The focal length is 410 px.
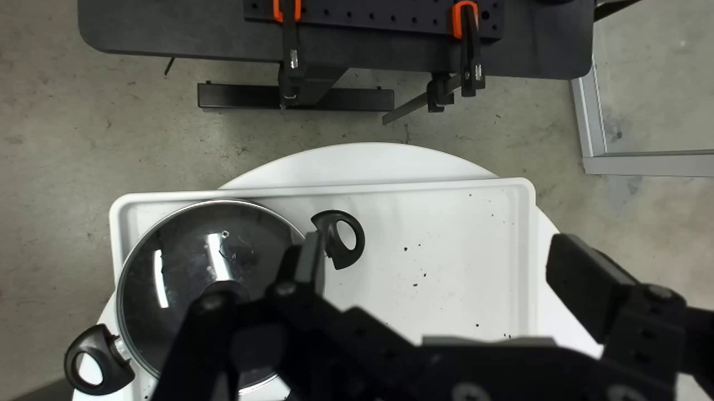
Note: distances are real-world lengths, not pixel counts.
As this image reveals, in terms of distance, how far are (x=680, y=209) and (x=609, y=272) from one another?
7.059 feet

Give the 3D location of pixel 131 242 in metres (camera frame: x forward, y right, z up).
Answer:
(0.603, -0.335, -0.060)

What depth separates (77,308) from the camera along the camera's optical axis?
1383mm

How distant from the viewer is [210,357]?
0.088 m

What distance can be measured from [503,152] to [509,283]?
1.037 metres

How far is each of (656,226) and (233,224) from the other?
191.7 centimetres

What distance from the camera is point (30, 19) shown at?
1315mm

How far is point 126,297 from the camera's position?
1.699ft

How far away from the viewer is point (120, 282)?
0.514 metres

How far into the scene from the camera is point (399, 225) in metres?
0.679

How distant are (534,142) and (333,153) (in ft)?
4.153

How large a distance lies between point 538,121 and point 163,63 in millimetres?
1437

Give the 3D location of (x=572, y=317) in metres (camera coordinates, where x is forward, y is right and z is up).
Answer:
(0.727, 0.377, -0.205)

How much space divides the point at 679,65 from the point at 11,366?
245.2 centimetres

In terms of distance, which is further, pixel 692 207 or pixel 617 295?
pixel 692 207

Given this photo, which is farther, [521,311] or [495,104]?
[495,104]

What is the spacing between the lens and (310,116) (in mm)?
1515

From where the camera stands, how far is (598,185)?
1.731 m

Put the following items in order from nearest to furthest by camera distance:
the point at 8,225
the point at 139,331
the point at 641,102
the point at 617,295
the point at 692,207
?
the point at 617,295 < the point at 139,331 < the point at 8,225 < the point at 641,102 < the point at 692,207

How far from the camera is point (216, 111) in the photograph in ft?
4.753

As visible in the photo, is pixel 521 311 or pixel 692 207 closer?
pixel 521 311

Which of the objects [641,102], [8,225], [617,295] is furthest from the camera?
[641,102]

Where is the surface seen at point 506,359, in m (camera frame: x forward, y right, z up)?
(0.092, 0.033, -0.035)
